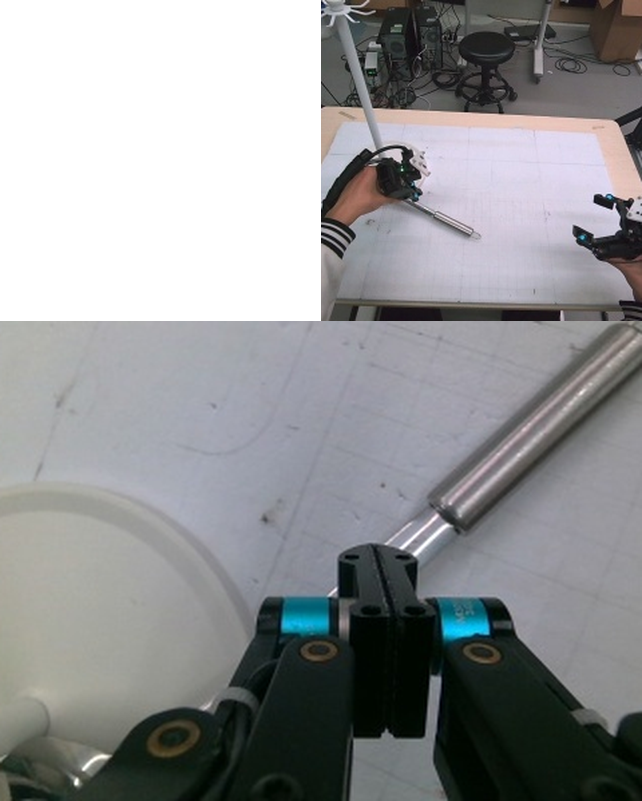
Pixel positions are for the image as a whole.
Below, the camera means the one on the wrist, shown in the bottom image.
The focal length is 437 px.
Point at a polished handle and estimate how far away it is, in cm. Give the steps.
Position in the image: (540, 424)
Opposite edges: (535, 393), (568, 429)
Size in the image = √((568 - 535)² + (429 - 393)²) = 49 px
True size ≈ 2.0 cm
Depth = focal length · true size / size in the image = 437 · 2.0 / 49 = 17.8 cm
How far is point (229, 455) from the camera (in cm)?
19.6
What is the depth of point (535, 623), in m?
0.175
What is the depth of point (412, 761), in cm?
17.9
